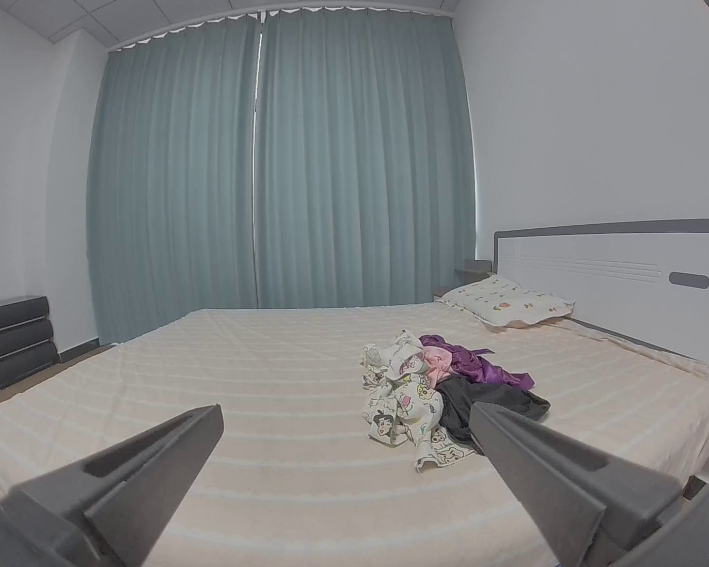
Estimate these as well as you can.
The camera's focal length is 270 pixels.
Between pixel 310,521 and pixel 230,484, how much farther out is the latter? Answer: approx. 5.0 cm
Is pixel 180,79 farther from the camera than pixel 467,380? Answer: yes
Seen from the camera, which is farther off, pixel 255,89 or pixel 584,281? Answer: pixel 255,89
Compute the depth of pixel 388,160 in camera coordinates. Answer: approx. 187.0 cm
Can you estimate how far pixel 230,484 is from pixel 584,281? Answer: approx. 139.4 cm
